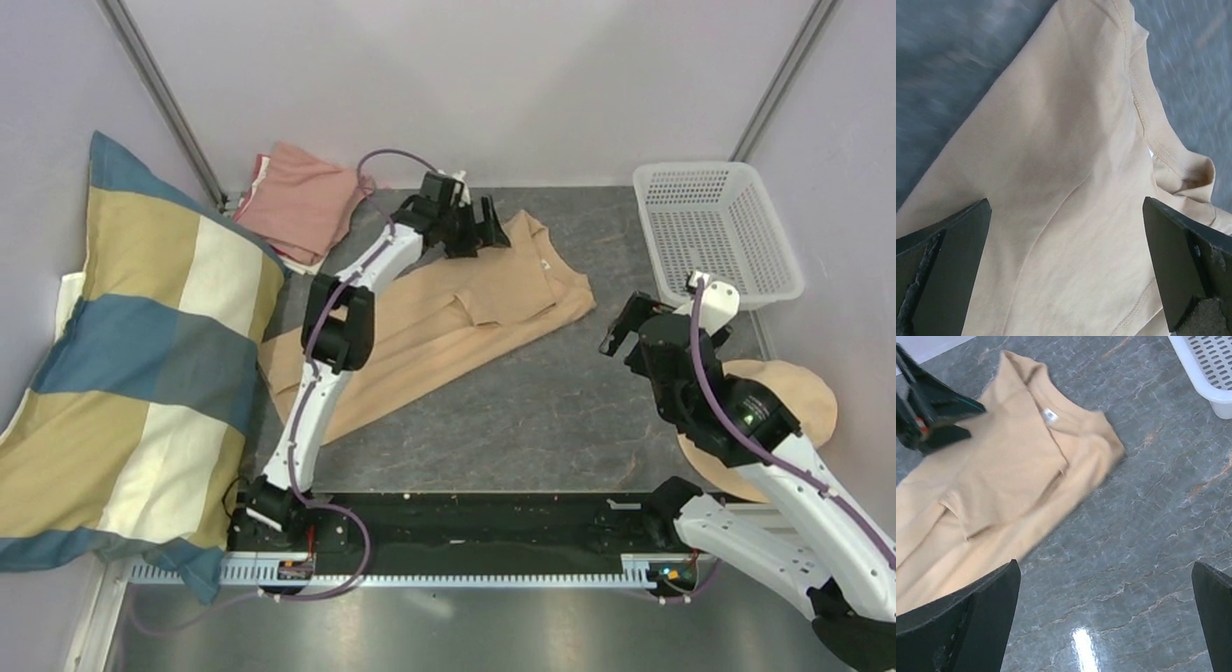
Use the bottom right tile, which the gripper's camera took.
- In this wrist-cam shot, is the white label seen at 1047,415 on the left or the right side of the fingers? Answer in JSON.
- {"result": "left"}
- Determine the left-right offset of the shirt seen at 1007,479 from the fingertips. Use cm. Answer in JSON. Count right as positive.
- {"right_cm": -15.1}
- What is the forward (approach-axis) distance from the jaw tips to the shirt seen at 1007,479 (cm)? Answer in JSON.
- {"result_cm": 28.4}
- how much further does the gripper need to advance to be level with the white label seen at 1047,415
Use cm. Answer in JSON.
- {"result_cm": 36.9}
